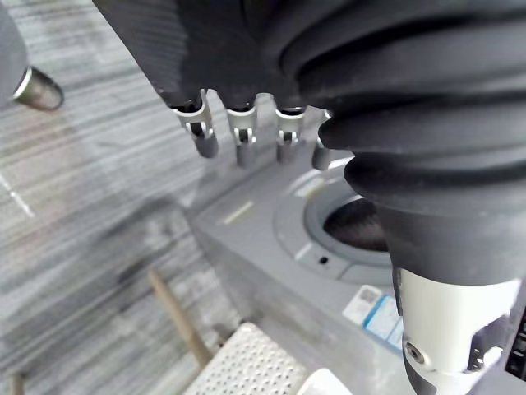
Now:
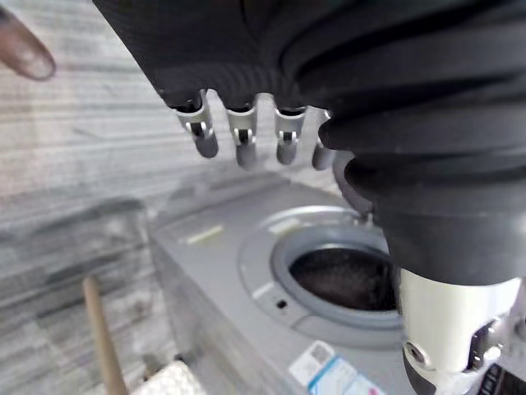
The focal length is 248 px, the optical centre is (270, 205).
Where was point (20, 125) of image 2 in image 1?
[53, 153]
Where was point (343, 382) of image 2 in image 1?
[395, 315]
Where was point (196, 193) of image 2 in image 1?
[220, 176]
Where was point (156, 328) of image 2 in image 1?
[218, 301]
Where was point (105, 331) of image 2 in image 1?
[179, 310]
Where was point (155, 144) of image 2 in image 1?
[172, 138]
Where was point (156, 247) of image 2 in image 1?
[199, 232]
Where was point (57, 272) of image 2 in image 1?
[124, 271]
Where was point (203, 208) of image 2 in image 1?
[230, 187]
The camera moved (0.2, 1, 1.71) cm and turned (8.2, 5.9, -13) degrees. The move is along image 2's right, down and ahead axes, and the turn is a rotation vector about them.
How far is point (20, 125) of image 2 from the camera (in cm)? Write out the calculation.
Same point in image 1: (53, 153)
Lens distortion: small
With the camera's turn undone = (53, 153) rotated by (-8.2, -5.9, 13) degrees = (28, 133)
Disparity in x = 28 − 20 = 8 px, too small to triangulate
Depth ≈ 44.5 cm
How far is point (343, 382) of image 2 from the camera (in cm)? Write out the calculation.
Same point in image 1: (395, 315)
Lens distortion: small
With the camera's turn undone = (395, 315) rotated by (-8.2, -5.9, 13) degrees = (341, 379)
Disparity in y = 379 − 382 = -3 px, too small to triangulate
Depth ≈ 29.5 cm
